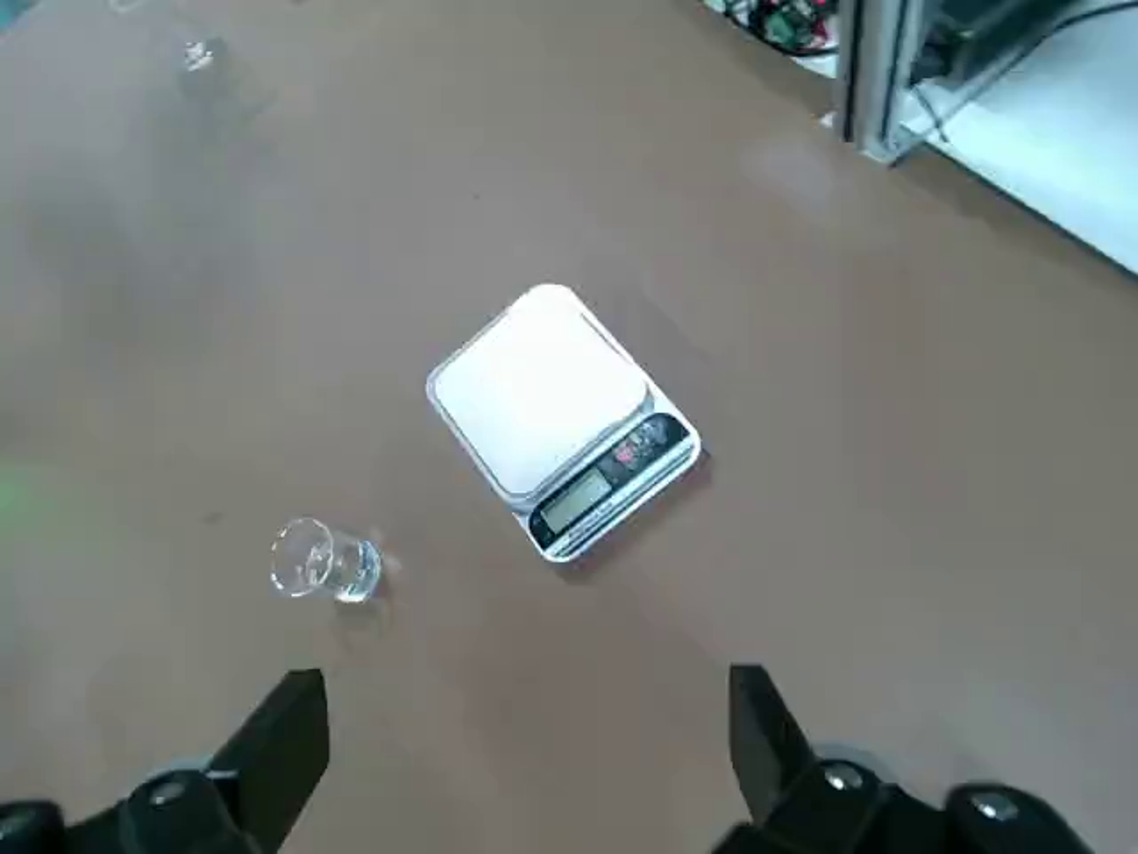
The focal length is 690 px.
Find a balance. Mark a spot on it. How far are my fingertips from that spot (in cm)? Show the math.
Where the fingertips would meet: pixel (533, 671), depth ~ 15.6 cm
Balance: pixel (562, 422), depth ~ 52.8 cm
Ahead = object depth - fingertip depth = 52.8 - 15.6 = 37.2 cm
Right of the fingertips ~ 0.2 cm
Down from the fingertips ~ -6.0 cm
Straight-line distance = sqrt(ahead**2 + right**2 + down**2) = sqrt(37.2**2 + 0.2**2 + (-6.0)**2) = 37.7 cm
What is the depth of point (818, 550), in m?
0.477
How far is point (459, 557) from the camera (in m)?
0.555
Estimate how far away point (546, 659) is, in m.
0.506
